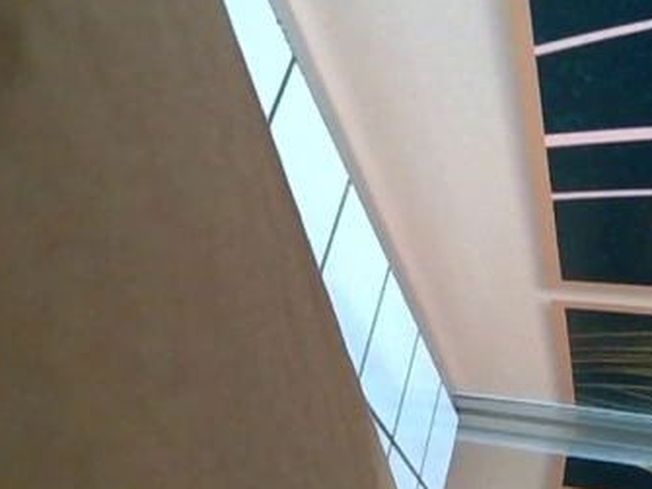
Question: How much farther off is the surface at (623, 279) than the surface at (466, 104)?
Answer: 0.113 metres

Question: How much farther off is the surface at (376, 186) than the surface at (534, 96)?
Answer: 0.100 metres

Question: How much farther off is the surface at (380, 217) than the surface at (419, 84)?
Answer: 0.115 metres

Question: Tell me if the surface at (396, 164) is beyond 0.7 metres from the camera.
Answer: no

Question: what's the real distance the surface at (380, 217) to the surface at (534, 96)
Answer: 0.162 metres

